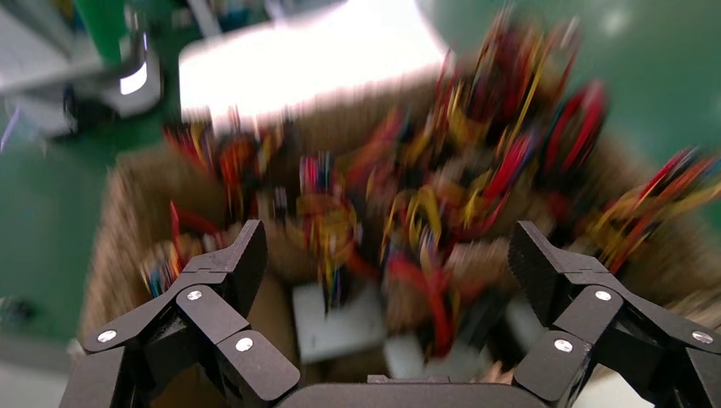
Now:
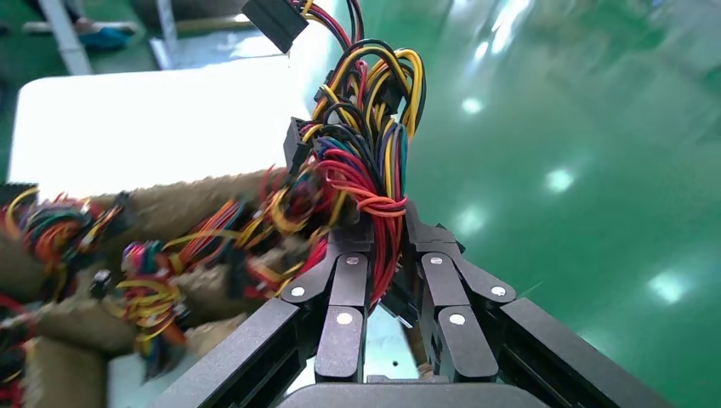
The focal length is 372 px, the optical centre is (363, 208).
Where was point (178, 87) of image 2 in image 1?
[307, 32]
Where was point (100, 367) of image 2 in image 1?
[285, 296]
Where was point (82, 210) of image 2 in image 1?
[252, 127]
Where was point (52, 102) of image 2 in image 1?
[204, 67]
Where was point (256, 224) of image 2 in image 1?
[427, 133]
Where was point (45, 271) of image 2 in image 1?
[228, 192]
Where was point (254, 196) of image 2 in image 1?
[421, 104]
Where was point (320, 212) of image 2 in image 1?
[505, 112]
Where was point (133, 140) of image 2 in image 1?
[274, 90]
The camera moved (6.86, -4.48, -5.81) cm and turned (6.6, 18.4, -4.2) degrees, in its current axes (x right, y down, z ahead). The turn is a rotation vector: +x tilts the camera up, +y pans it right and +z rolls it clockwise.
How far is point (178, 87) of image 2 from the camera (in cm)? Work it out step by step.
In image 1: (307, 32)
Lens distortion: small
Corrected for the turn = (307, 32) rotated by (-6.6, -18.4, 4.2) degrees = (193, 59)
Parallax in y = 59 - 87 = -28 px
Pixels from centre = 59 - 208 = -149 px
Depth = (focal length * move down - pixels from centre * move ahead) / parallax = (372 * (-4.48) - (-149) * (-5.81)) / (-28) = (-1666.56 - 865.69) / (-28) = -2532.25 / (-28) = 90.4 cm
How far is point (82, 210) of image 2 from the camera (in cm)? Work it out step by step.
In image 1: (252, 127)
Lens distortion: small
Corrected for the turn = (252, 127) rotated by (-6.6, -18.4, 4.2) degrees = (113, 148)
Parallax in y = 148 - 210 = -62 px
Pixels from centre = 148 - 208 = -60 px
Depth = (focal length * move down - pixels from centre * move ahead) / parallax = (372 * (-4.48) - (-60) * (-5.81)) / (-62) = (-1666.56 - 348.6) / (-62) = -2015.16 / (-62) = 32.5 cm
